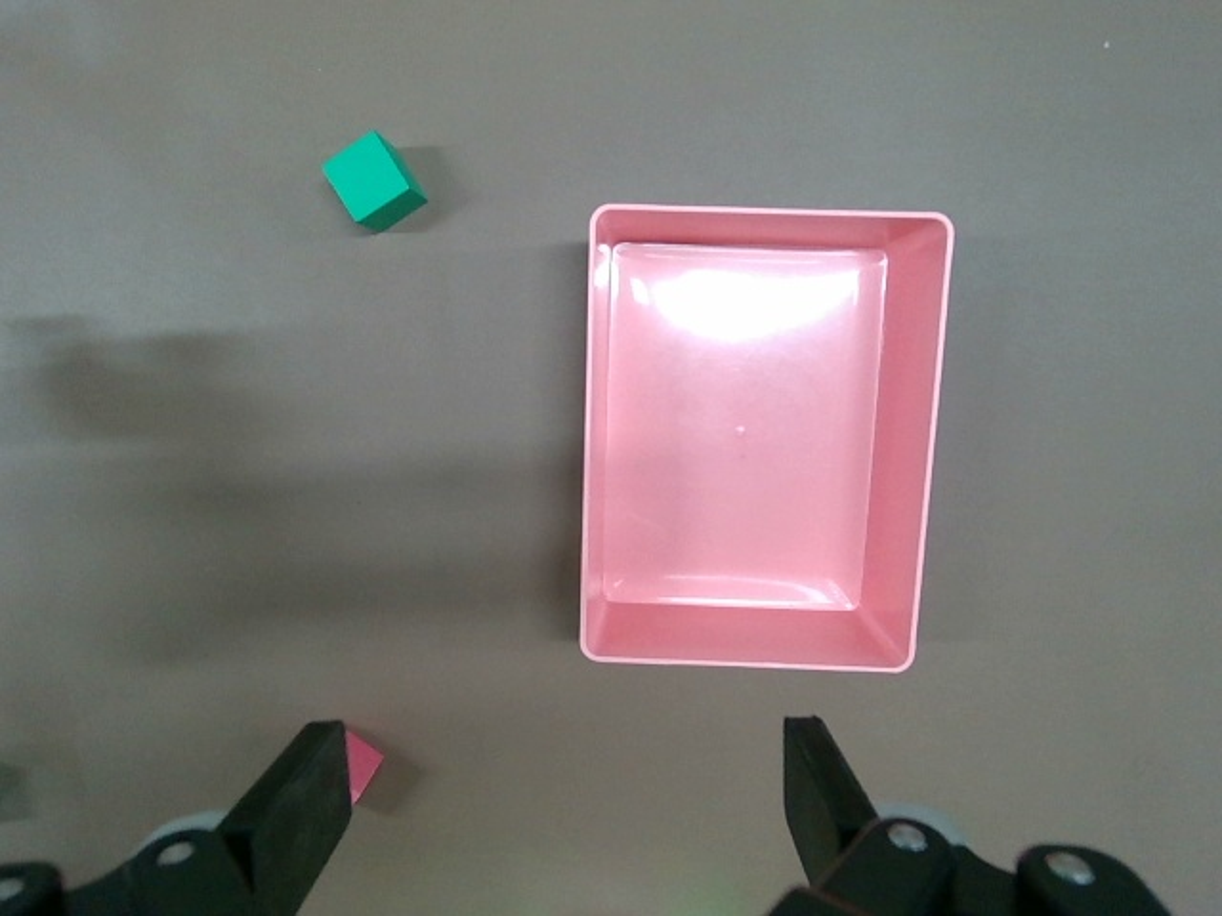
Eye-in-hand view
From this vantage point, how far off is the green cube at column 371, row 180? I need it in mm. 541 millimetres, roughly.
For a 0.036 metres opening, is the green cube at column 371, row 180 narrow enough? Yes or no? no
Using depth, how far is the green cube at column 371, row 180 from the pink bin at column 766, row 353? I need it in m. About 0.330 metres, straight-line.
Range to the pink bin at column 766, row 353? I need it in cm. Around 59.9 centimetres.
